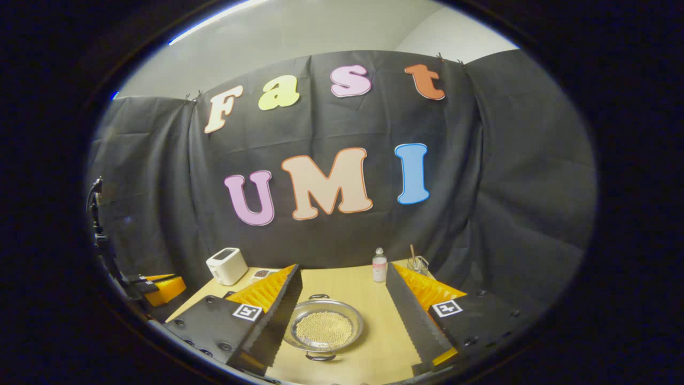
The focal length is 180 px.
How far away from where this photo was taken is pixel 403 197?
757mm

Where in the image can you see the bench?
(385, 342)

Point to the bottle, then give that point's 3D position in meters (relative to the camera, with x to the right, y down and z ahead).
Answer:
[379, 266], at (0.157, 0.326, 0.652)

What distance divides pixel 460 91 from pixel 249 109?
1186 mm

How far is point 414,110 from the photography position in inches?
26.58

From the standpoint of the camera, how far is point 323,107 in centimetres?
68.9

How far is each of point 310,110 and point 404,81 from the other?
20.57 inches

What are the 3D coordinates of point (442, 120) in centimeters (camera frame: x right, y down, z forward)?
(50.8, -43.9, 67.6)

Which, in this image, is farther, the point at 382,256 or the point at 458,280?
the point at 458,280

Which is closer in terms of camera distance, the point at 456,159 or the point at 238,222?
the point at 456,159

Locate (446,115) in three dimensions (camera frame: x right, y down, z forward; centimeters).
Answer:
(53.7, -47.8, 66.6)

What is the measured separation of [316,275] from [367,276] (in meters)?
0.263

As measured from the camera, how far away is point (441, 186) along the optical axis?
0.736 m

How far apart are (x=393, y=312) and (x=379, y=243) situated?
403 millimetres

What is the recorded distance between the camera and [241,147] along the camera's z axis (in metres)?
0.727

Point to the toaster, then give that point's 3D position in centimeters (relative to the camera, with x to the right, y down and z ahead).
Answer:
(226, 265), at (-57.4, 38.5, 64.7)

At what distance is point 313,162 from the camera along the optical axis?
2.397 ft

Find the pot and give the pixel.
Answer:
[324,326]

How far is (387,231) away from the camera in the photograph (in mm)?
793

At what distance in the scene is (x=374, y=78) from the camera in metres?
0.653
